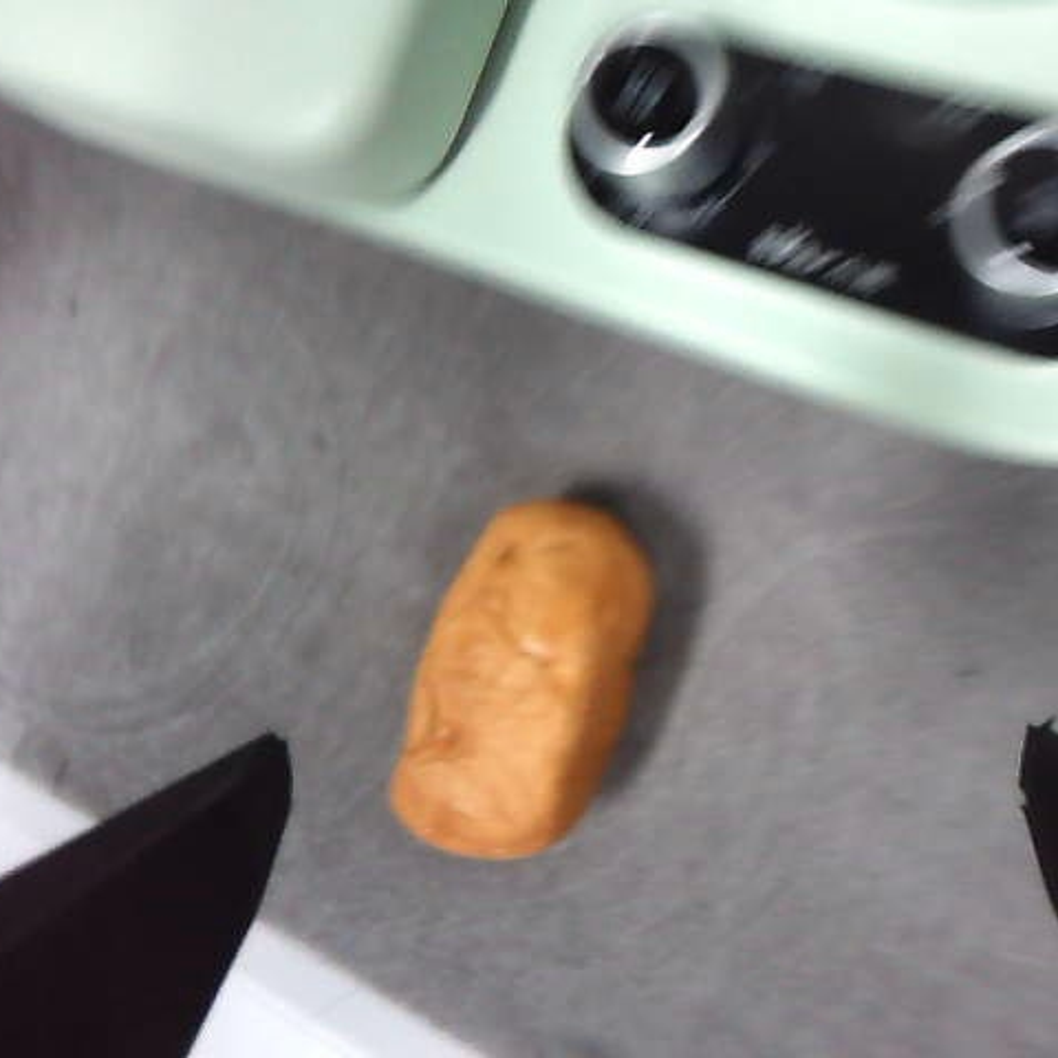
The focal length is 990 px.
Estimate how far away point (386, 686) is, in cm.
29.8
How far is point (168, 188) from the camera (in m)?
0.334
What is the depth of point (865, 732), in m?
0.257
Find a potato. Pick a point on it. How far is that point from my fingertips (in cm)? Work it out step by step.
Where the fingertips would meet: at (662, 764), depth ≈ 12.3 cm
Potato: at (521, 684), depth ≈ 23.7 cm
Ahead = object depth − fingertip depth = 23.7 − 12.3 = 11.4 cm
Right of the fingertips ≈ -3.3 cm
Down from the fingertips ≈ 0.8 cm
Total distance = √(ahead² + right² + down²) = √(11.4² + (-3.3)² + 0.8²) = 11.9 cm
